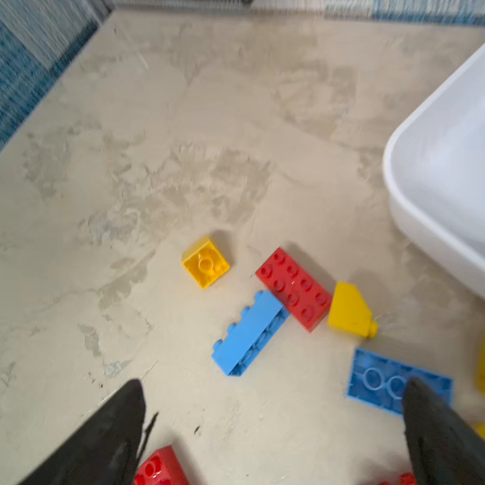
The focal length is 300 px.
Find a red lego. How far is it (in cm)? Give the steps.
Pixel: (291, 284)
Edge pixels: (266, 261), (322, 315)
Size in pixels = √((322 − 266)² + (315 − 261)²) = 78 px
True size ≈ 6.3 cm
Distance from the camera = focal length × true size / size in pixels = 300 × 6.3 / 78 = 24.2 cm
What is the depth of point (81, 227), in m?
0.353
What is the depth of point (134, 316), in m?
0.292
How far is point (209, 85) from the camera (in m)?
0.403
